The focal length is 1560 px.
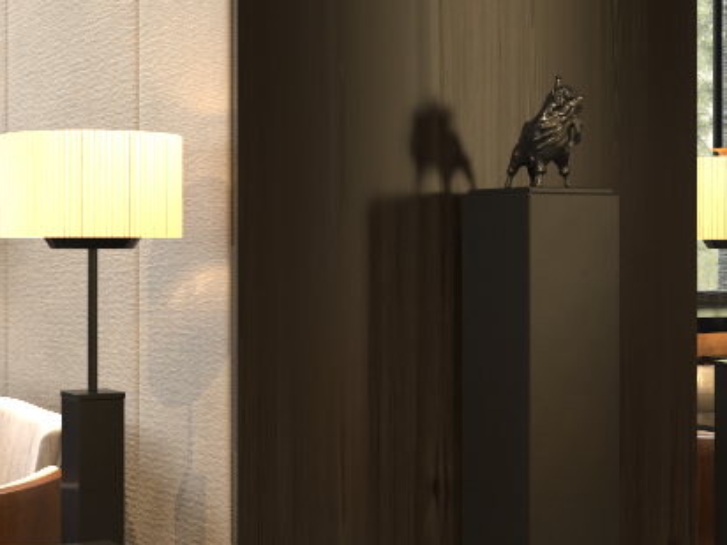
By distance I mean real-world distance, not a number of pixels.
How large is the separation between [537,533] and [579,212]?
67 cm

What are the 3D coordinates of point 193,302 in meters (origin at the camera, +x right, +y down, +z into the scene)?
(-0.38, 0.07, 3.45)

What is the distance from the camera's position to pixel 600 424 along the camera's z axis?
11.0 feet

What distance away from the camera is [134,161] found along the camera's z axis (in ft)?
9.94

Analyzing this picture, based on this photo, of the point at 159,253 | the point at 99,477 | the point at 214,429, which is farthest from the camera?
the point at 159,253

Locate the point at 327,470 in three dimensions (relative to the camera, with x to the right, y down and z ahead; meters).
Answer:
(-0.08, 0.42, 3.33)

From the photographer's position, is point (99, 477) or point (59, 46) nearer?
point (99, 477)

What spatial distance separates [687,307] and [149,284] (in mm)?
1306

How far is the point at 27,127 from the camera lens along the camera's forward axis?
4.37m

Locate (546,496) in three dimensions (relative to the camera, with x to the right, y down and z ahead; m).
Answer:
(0.37, 0.46, 3.27)

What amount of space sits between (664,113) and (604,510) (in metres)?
1.02

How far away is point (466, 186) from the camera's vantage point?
3.51 m

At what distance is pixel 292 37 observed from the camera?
3274mm

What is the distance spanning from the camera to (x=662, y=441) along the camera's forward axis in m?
3.82

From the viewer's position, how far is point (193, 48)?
11.3 ft

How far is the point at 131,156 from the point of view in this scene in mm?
3024

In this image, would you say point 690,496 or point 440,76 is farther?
point 690,496

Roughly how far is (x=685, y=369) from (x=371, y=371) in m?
0.90

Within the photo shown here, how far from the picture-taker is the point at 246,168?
322 cm

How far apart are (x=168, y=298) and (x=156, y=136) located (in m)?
0.59

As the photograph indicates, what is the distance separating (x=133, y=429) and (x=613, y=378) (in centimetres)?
116

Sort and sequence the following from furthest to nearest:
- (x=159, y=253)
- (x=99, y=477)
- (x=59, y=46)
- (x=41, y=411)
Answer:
(x=59, y=46) → (x=41, y=411) → (x=159, y=253) → (x=99, y=477)

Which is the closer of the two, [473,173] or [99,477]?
[99,477]
